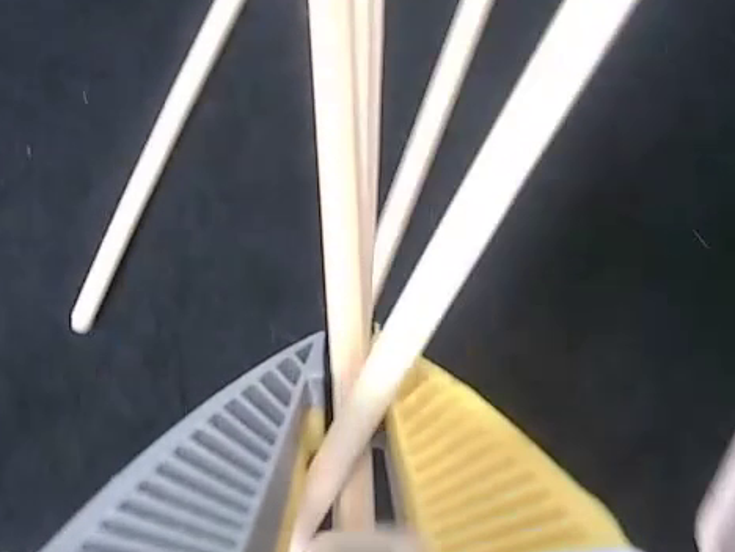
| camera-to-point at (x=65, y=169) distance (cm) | 20.7 |
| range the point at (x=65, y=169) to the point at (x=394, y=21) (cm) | 10.4 |
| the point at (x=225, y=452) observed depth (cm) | 10.2 |
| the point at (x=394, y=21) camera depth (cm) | 19.5 |
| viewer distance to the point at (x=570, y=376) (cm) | 22.0 |
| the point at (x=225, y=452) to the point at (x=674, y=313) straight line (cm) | 16.0 |
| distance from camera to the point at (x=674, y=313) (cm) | 21.5 |
